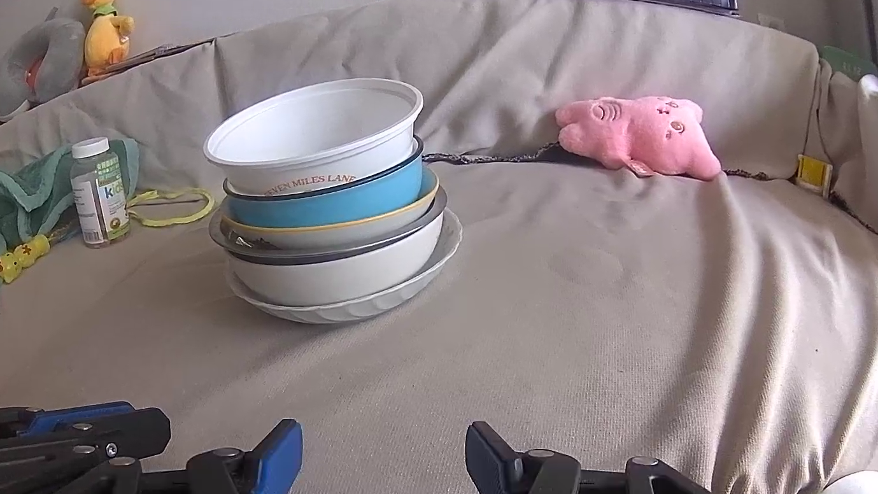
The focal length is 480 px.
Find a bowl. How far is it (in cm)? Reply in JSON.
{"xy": [387, 191], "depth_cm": 28.6}
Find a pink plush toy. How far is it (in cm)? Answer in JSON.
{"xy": [652, 134], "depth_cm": 53.5}
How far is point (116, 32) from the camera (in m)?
0.833
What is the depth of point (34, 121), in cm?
80.0
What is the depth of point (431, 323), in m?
0.319
